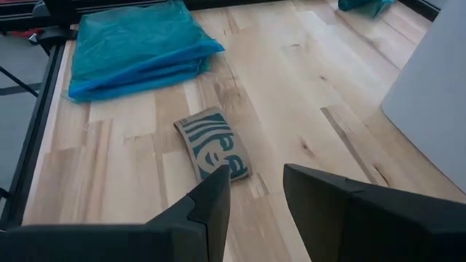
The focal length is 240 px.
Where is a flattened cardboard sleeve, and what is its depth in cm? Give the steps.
Pixel: (213, 152)
Edges: (190, 157), (238, 137)
Span in pixels = √((238 − 190)² + (157 − 137)²) = 52 px
True span ≈ 5.8 cm
Depth = focal length × true span ÷ span in pixels = 240 × 5.8 ÷ 52 = 26.8 cm
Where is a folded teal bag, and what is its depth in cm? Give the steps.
Pixel: (135, 44)
Edges: (71, 62), (206, 33)
Span in pixels = √((206 − 71)² + (62 − 33)²) = 138 px
True span ≈ 21.2 cm
Depth = focal length × true span ÷ span in pixels = 240 × 21.2 ÷ 138 = 36.9 cm
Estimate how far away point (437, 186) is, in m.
0.264
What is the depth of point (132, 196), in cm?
24.8
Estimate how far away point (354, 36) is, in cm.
45.0
